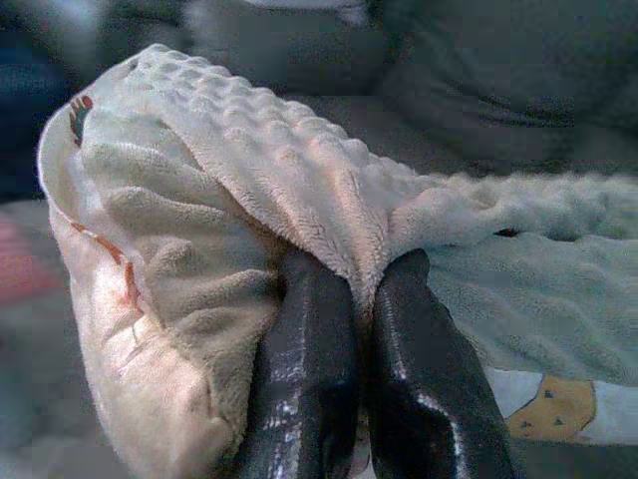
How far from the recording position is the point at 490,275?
0.12 m

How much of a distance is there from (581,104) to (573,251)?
40.09 inches

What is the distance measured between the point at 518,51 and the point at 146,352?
1.08m

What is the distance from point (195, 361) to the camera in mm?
65

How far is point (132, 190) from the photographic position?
99mm

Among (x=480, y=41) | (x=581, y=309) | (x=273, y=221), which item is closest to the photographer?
(x=273, y=221)

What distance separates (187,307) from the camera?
0.08 m

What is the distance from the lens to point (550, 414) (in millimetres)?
100

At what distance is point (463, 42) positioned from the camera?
96.0 cm

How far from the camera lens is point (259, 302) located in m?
0.09

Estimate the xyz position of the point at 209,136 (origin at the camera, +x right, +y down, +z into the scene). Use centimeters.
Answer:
(-3.4, -3.2, 12.2)

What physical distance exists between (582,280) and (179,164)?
125 mm

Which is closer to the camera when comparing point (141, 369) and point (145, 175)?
point (141, 369)

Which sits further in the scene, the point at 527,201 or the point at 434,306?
the point at 527,201

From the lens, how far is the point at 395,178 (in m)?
0.12

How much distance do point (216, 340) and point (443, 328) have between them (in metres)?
0.04

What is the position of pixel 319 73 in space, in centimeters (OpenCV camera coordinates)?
(-0.8, -37.5, 89.8)

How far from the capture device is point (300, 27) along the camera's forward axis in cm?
84.5

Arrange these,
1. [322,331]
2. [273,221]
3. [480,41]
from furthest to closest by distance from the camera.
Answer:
[480,41] → [273,221] → [322,331]

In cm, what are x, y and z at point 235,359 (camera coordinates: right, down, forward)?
(-1.4, 1.9, 6.7)

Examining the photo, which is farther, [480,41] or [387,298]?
[480,41]

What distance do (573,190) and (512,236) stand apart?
0.04 meters

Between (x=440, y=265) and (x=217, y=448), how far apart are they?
0.247 ft
